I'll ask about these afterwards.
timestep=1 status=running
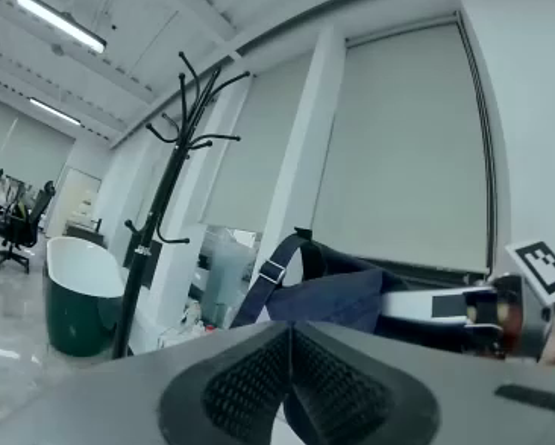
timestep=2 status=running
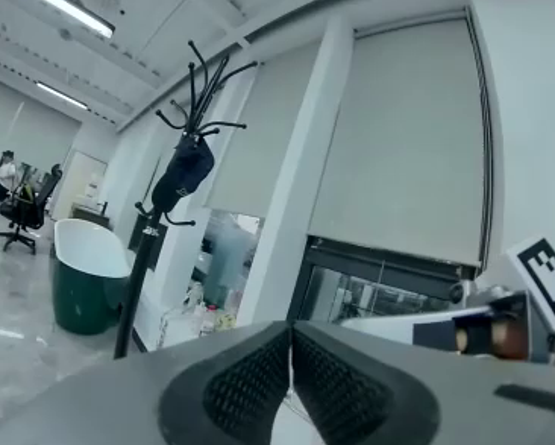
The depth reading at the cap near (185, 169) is 70.4 centimeters.
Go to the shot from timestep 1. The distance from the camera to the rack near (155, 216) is 72.0 centimeters.
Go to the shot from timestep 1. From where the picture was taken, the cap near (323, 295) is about 19.1 centimeters away.
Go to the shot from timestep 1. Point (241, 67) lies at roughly 184.5 centimeters from the camera.
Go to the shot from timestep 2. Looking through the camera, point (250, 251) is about 194.8 centimeters away.
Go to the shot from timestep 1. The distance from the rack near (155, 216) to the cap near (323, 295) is 69.8 centimeters.
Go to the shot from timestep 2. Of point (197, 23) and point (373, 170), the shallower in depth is point (373, 170).
